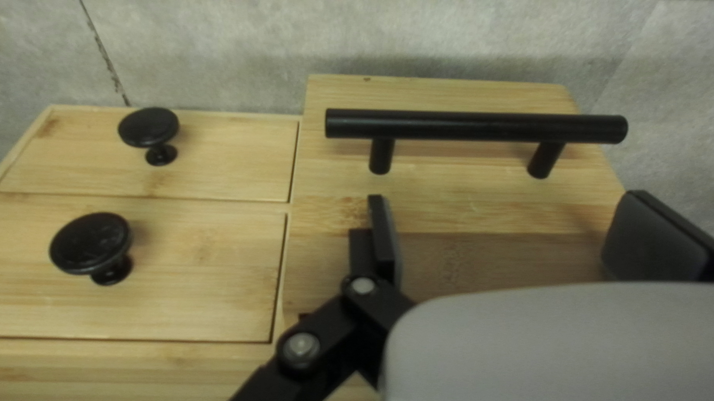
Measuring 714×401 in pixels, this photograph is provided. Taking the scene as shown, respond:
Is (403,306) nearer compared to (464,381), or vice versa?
(464,381)

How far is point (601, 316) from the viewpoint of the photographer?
2.98 inches

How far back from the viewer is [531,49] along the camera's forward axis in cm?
23.3

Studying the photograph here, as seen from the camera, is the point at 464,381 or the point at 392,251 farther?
the point at 392,251

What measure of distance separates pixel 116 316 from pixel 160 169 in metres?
0.087

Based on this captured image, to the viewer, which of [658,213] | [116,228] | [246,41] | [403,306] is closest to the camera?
[403,306]

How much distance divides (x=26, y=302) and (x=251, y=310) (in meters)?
0.095

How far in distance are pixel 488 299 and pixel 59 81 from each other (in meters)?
0.283

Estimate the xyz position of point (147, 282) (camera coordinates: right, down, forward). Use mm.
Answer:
(-93, 35, 180)

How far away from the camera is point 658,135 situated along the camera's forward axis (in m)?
0.284

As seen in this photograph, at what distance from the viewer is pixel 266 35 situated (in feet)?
0.759

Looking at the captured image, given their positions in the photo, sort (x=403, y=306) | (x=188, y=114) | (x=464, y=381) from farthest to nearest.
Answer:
(x=188, y=114), (x=403, y=306), (x=464, y=381)

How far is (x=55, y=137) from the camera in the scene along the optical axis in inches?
9.23

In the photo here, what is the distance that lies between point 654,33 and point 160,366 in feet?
0.999

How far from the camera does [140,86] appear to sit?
0.834 feet

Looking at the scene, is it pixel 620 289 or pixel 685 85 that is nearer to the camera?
pixel 620 289

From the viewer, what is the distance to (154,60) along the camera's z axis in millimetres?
243

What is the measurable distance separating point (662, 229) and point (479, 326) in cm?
9.1

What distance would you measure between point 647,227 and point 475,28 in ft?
0.469

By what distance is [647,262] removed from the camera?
0.437 feet

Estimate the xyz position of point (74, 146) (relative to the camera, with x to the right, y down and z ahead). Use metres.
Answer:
(-0.162, -0.033, 0.231)

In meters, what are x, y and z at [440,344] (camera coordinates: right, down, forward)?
(0.015, 0.026, 0.073)

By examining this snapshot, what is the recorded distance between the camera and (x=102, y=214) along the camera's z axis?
178mm
